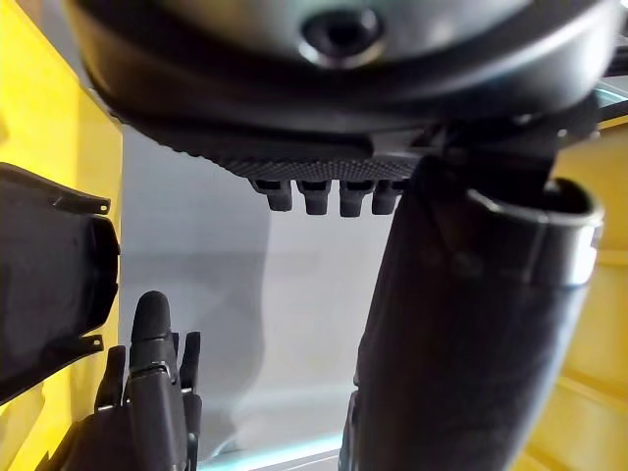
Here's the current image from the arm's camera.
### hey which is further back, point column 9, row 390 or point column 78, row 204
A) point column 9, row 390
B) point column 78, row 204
B

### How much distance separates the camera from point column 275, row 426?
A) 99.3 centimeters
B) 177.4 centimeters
A

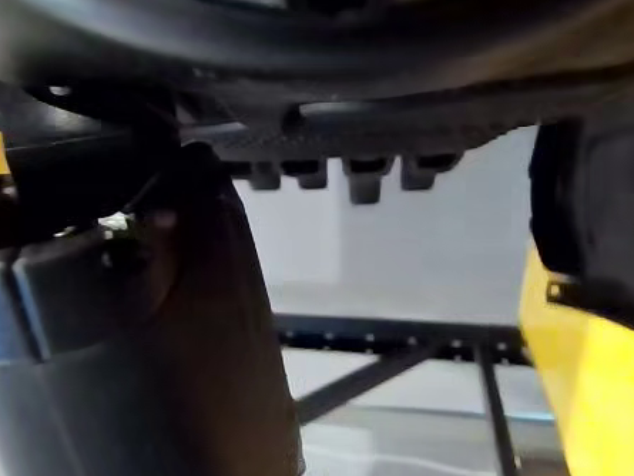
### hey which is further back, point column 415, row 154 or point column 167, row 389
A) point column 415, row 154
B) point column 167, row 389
A

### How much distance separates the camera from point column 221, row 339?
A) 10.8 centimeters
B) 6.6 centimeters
B

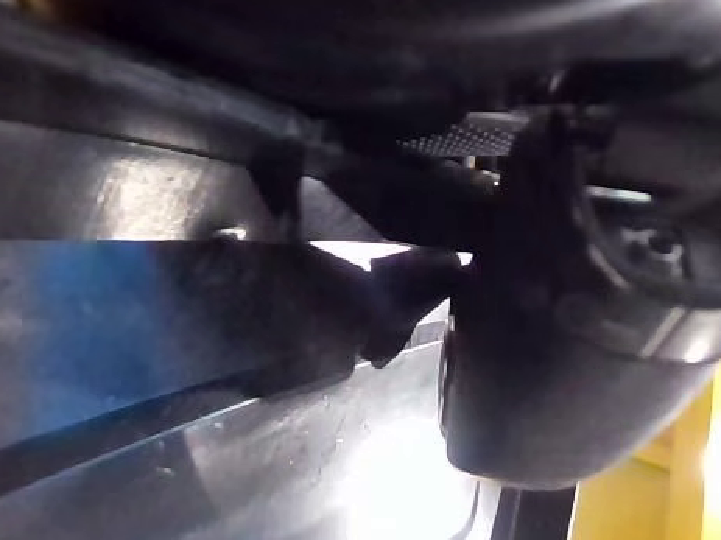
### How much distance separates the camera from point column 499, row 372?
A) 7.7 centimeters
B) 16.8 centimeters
A

